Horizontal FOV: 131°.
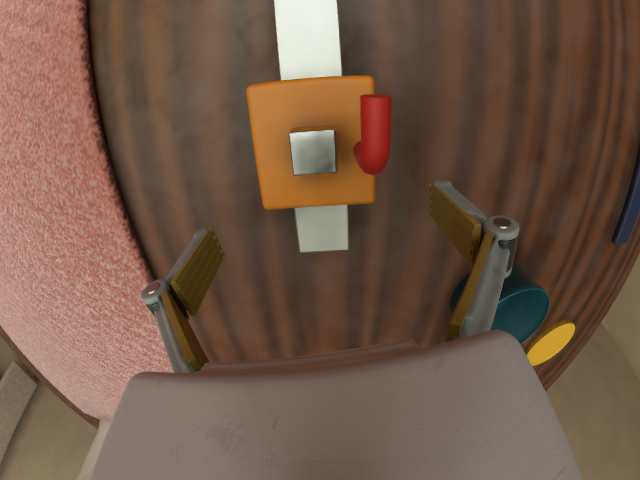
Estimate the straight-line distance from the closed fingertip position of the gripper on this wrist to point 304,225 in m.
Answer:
0.023

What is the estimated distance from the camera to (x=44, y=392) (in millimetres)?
1146

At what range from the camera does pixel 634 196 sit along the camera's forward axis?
177 mm

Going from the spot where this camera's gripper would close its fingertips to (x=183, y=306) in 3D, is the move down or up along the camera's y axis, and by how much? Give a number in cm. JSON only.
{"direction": "down", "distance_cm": 4.8}

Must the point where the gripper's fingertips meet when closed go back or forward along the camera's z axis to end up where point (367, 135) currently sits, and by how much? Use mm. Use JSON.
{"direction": "back", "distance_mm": 89}

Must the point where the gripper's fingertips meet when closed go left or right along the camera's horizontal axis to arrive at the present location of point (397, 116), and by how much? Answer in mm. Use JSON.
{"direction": "right", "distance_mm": 52}

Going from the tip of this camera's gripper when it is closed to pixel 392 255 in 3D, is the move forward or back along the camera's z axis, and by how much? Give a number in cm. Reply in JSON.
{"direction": "forward", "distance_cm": 6.0}

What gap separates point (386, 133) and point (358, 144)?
2.9cm

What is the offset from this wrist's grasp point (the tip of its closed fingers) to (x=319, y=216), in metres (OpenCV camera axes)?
(-0.001, -0.004, 0.016)

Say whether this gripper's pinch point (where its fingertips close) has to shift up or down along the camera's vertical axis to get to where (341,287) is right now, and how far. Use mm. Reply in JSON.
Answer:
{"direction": "down", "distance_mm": 54}

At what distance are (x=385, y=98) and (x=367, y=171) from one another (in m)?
0.027

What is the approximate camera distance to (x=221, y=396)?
4.8cm

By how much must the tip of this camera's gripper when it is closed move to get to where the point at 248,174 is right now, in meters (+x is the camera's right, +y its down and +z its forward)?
(-0.052, -0.036, 0.023)

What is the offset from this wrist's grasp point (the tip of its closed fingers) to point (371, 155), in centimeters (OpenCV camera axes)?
(1.6, -1.6, -8.5)

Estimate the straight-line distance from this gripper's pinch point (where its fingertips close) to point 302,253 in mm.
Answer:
65

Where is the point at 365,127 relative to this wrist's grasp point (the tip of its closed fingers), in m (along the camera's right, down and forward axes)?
(0.014, -0.024, -0.090)

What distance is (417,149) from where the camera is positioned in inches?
7.24

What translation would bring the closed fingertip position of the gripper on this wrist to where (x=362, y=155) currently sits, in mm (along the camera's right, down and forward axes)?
(14, -17, -82)

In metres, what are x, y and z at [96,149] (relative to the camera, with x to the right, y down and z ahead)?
(-0.177, -0.072, 0.165)
